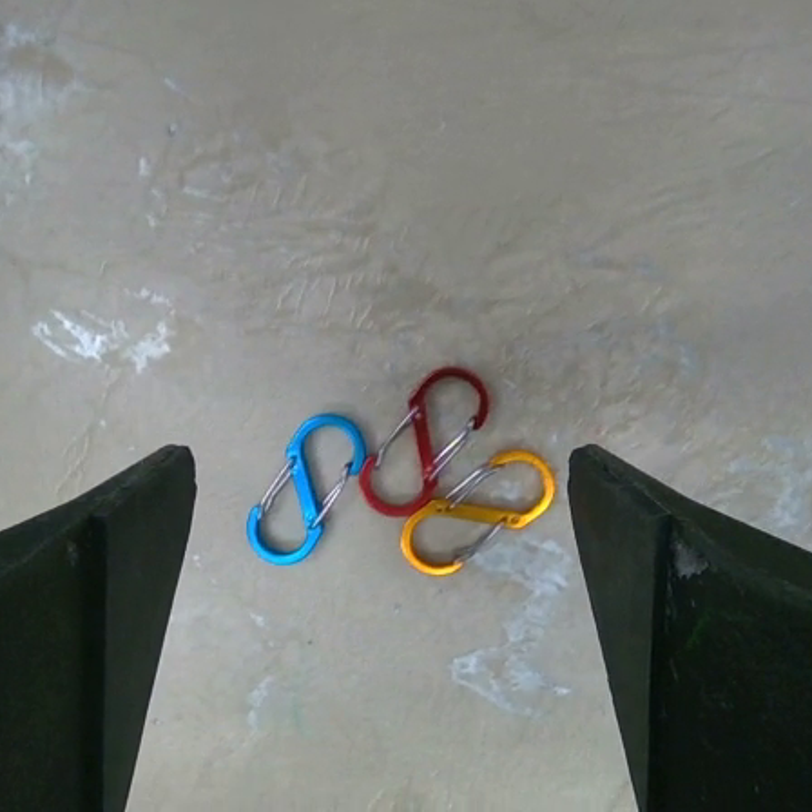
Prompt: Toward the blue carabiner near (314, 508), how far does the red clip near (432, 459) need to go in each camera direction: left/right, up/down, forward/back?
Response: left by 4 centimeters, down by 2 centimeters and forward by 1 centimeter

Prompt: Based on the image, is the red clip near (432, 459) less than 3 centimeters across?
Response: yes

